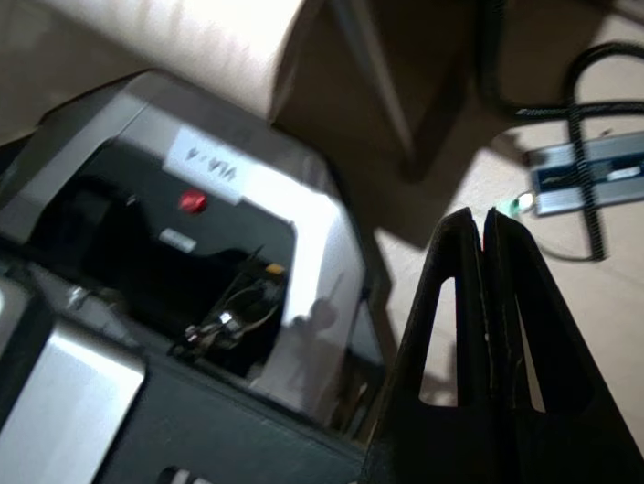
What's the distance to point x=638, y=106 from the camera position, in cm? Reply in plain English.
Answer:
From the lens, point x=638, y=106 is about 87.0 cm away.
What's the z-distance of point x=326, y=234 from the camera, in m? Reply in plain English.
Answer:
Looking through the camera, point x=326, y=234 is about 0.739 m away.
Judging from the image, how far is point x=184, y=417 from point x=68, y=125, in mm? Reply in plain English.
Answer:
Taking depth into account, point x=184, y=417 and point x=68, y=125 are 582 mm apart.
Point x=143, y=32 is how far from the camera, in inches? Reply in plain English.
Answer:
Relative to the camera, point x=143, y=32 sits at a depth of 9.0 in.
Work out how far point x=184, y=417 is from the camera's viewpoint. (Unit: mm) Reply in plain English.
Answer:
Seen from the camera, point x=184, y=417 lies at a depth of 314 mm.
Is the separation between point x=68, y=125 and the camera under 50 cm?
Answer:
no
